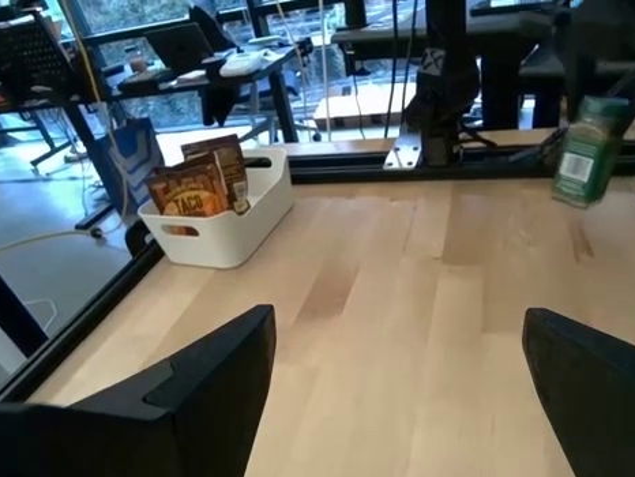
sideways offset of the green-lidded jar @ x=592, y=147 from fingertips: 23.0 centimeters right
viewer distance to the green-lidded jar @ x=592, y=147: 43.4 centimeters
